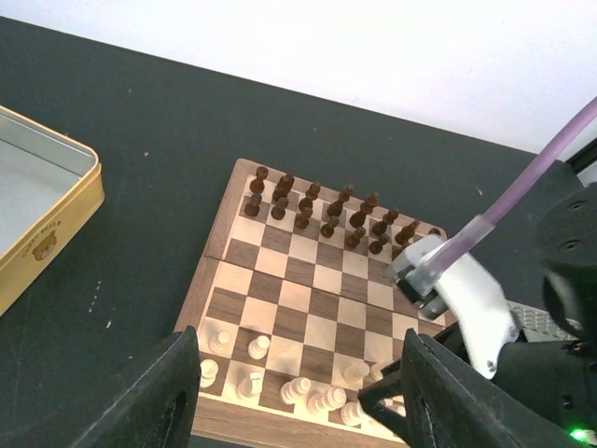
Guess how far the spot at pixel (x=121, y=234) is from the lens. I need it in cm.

Approx. 36.0 centimetres

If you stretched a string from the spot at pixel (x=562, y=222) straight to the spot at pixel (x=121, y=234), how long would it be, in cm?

Approx. 35.4 centimetres

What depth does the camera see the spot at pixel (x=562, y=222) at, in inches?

Approx. 5.6 inches

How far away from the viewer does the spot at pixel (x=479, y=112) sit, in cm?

Approx. 69.1 centimetres

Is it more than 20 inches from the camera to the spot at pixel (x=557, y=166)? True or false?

True

